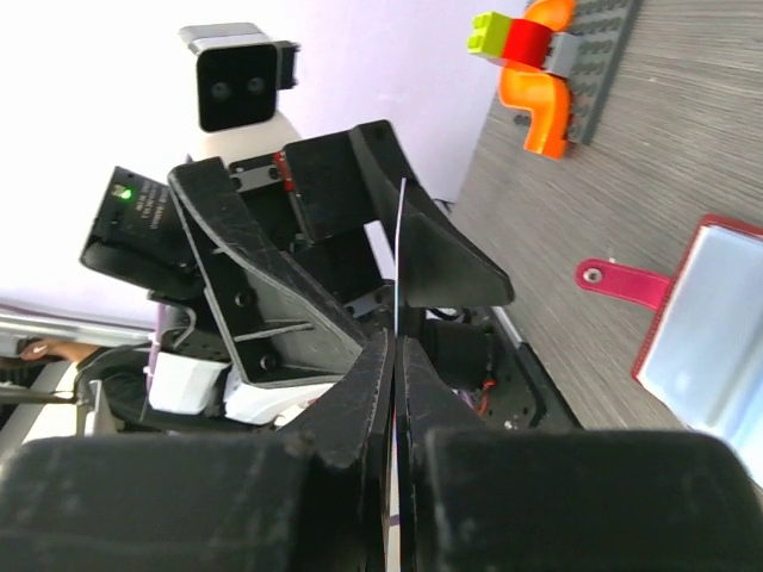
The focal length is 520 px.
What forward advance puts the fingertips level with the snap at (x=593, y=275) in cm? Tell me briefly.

About 12.4 centimetres, forward only.

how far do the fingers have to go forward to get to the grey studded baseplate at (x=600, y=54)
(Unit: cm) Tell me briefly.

Estimated 30.5 centimetres.

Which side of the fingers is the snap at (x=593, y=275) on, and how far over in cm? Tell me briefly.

Just about 11.8 centimetres to the right.

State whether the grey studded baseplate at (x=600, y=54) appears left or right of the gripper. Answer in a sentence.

The answer is right.

